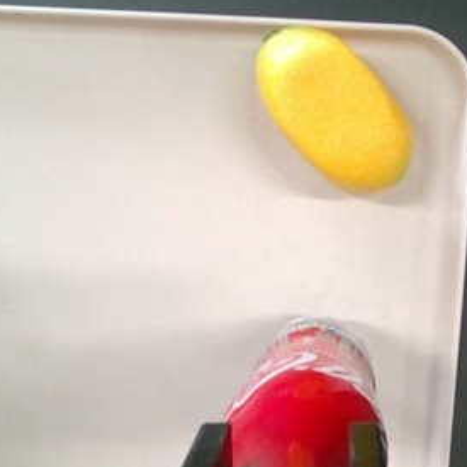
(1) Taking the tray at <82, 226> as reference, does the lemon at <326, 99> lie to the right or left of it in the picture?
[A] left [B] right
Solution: [B]
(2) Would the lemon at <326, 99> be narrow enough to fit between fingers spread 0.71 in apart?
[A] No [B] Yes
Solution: [A]
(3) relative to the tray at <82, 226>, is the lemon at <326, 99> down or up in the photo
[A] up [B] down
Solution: [A]
